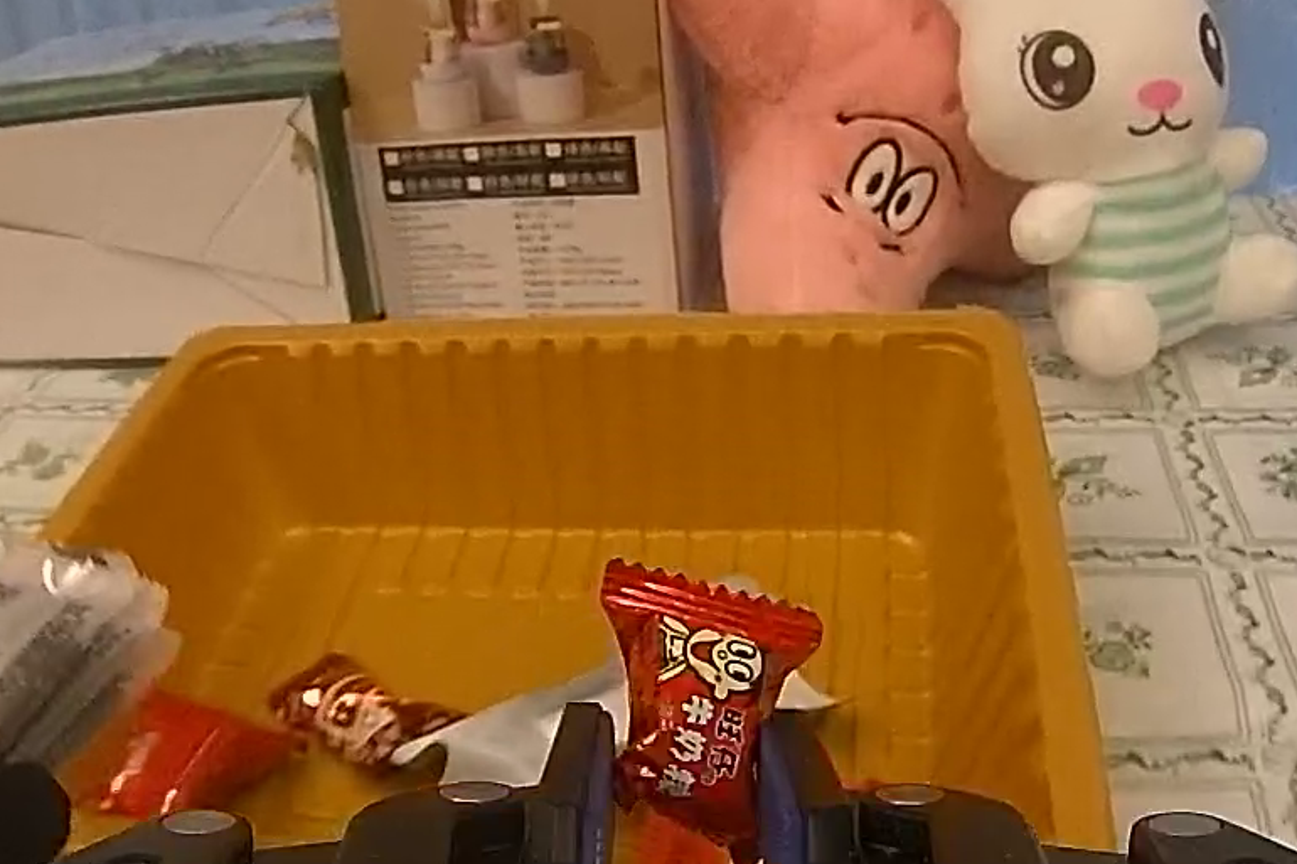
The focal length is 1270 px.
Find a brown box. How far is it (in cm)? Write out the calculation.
Location: (523, 96)
Edge pixels: (349, 123), (692, 85)
Size in the image = √((692 − 349)² + (123 − 85)²) = 345 px
True size ≈ 14.3 cm
Distance = focal length × true size / size in the image = 1270 × 14.3 / 345 = 52.6 cm
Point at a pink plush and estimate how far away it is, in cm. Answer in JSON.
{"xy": [859, 187], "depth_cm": 48.9}
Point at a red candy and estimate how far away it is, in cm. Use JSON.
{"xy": [709, 652], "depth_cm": 14.8}
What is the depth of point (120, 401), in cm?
52.5
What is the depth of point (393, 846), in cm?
8.6
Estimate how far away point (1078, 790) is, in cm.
23.2
